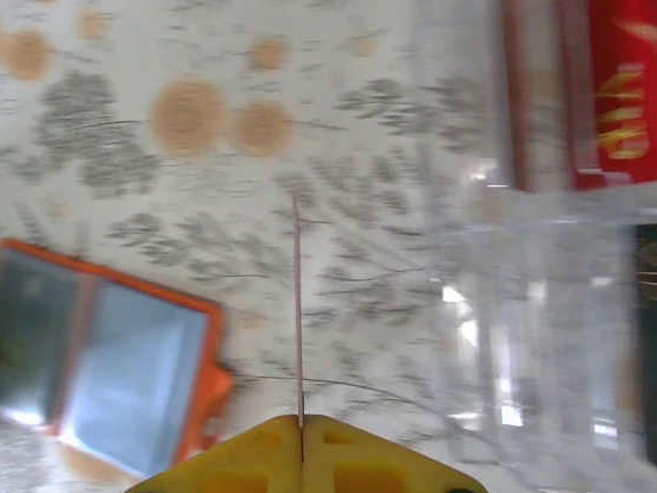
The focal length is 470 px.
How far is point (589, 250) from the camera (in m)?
0.209
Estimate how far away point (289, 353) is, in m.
0.240
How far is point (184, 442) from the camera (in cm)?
24.4
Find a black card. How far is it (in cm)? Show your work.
Location: (652, 238)
Edges: (653, 225), (653, 463)
Size in the image = 463 - 225 = 238 px
True size: about 10.8 cm
Distance = focal length * true size / size in the image = 470 * 10.8 / 238 = 21.3 cm
